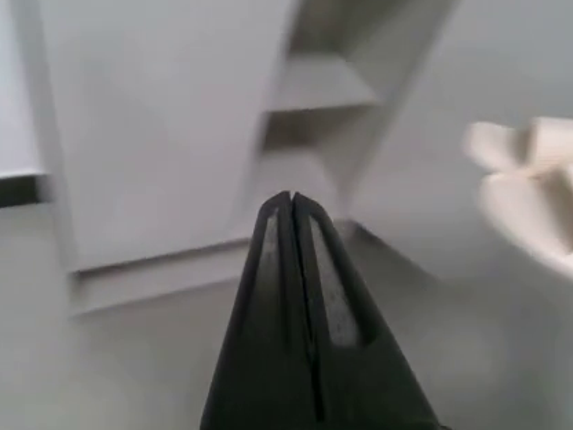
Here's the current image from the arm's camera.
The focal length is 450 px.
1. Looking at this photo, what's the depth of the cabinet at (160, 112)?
Close to 41.4 centimetres.
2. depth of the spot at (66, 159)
Roughly 39.3 centimetres from the viewpoint.
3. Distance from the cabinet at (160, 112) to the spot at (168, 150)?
It comes to 4.7 centimetres.
